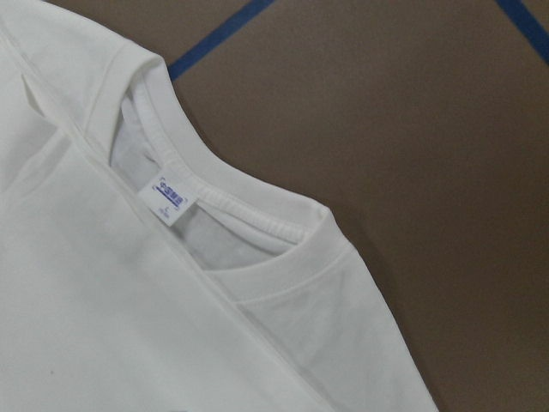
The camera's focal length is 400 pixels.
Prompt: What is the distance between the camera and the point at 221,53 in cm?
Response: 24.6

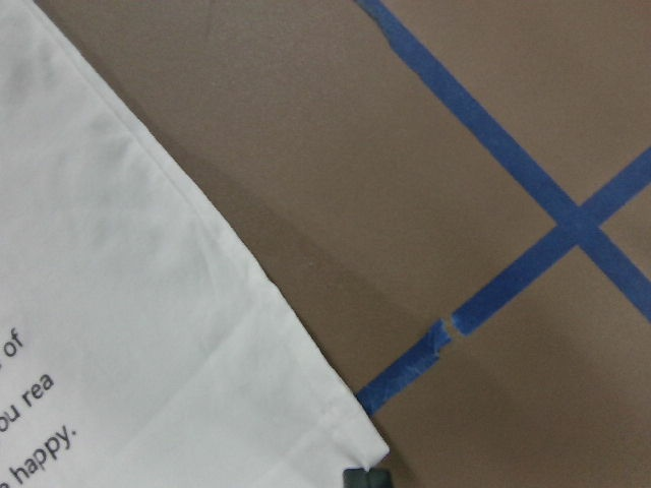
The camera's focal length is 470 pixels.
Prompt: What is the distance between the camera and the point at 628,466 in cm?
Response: 16.6

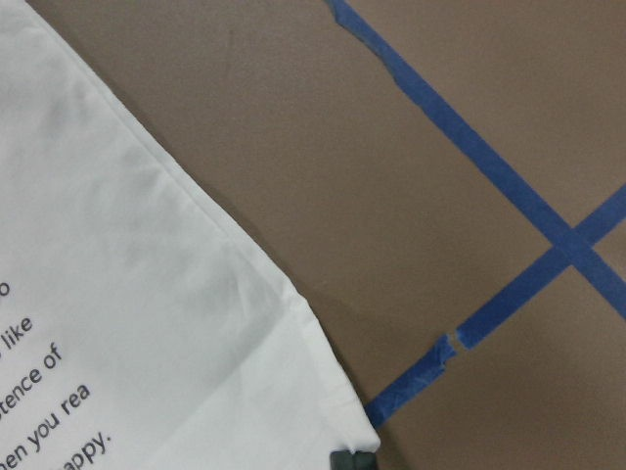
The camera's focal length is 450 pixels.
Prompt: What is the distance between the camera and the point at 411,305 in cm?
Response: 19.2

